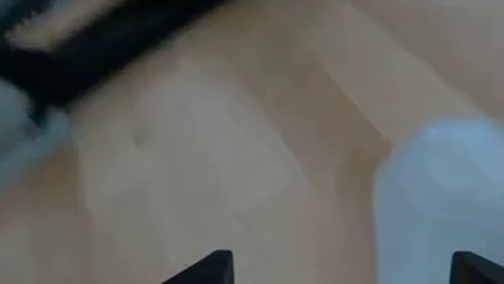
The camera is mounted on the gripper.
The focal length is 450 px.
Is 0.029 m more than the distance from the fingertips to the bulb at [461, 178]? No
